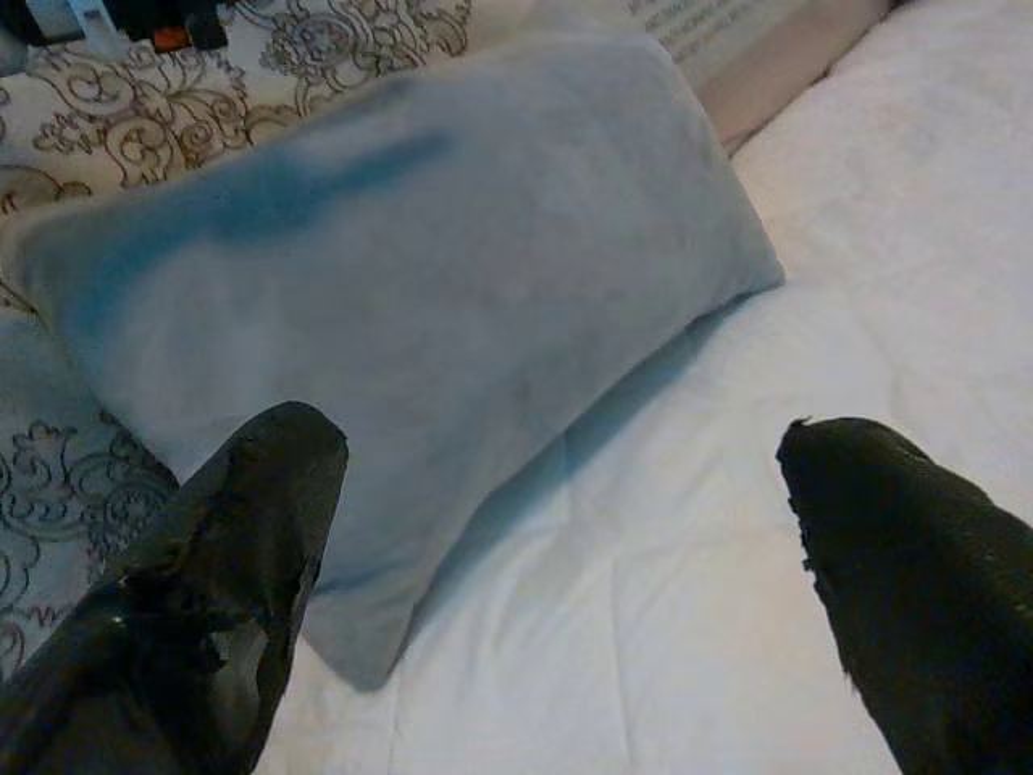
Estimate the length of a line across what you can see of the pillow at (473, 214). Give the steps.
True size ≈ 34.3 cm
Edges: (176, 472), (662, 52)
Apparent size = √((662 − 176)² + (472 − 52)²) = 642 px
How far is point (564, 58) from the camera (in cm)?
35.8
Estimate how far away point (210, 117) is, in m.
0.37
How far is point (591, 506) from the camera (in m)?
0.34
